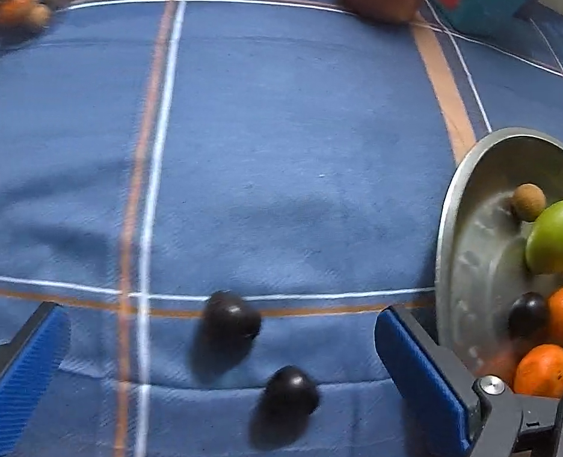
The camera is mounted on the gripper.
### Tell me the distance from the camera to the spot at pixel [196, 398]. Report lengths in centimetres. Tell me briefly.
The camera is 15.6 centimeters from the spot at pixel [196, 398].

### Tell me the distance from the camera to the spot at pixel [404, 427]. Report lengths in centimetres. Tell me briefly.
The camera is 16.7 centimeters from the spot at pixel [404, 427].

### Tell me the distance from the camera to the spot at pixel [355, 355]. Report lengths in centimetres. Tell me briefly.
The camera is 17.6 centimeters from the spot at pixel [355, 355].

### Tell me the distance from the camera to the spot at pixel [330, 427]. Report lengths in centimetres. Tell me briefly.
The camera is 16.1 centimeters from the spot at pixel [330, 427].

